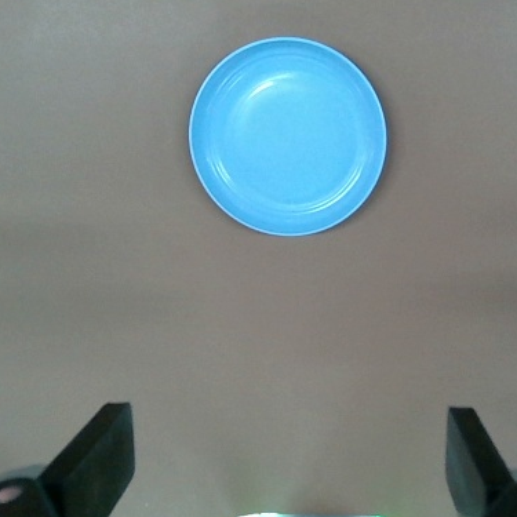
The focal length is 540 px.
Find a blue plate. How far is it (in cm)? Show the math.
Position in the image: (288, 134)
Opposite edges: (287, 37), (287, 235)
Span in pixels = 235 - 37 = 198 px
Actual span ≈ 19.8 cm
Depth = focal length * actual span / span in pixels = 540 * 19.8 / 198 = 54.0 cm
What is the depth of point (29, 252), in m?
0.601
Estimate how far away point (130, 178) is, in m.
0.575
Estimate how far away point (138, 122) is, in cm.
55.9
